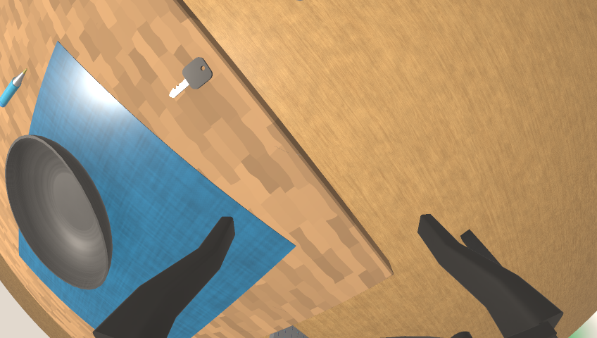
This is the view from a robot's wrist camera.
The marker: how far in front of the fingers, along the direction the hand points?
=> approximately 10.6 centimeters
Am I closer to the bowl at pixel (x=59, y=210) or to the key?
=> the key
Where does the spot at pixel (x=146, y=113) sit relative to the end effector, in its frame, along all three axes?
=> left by 15.7 centimeters, up by 4.2 centimeters, forward by 11.8 centimeters
